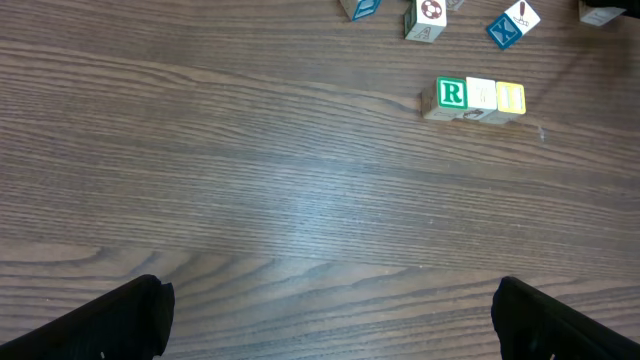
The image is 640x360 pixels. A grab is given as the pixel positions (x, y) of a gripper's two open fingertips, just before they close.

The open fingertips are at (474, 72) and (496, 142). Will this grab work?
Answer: Yes

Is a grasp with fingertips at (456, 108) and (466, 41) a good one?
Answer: No

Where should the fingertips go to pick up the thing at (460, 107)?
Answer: [[465, 73], [475, 136]]

